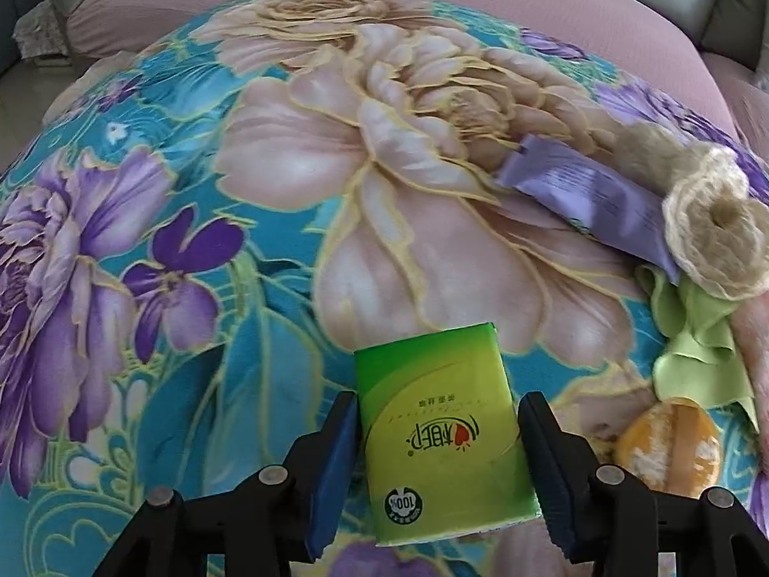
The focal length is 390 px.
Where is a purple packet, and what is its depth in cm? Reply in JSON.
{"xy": [591, 195], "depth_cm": 16.9}
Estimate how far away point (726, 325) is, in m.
0.156
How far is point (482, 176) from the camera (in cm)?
19.3
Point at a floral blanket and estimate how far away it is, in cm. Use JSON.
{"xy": [184, 246], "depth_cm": 15.0}
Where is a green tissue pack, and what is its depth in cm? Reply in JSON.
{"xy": [442, 436], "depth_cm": 10.5}
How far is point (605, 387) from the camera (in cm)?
15.0
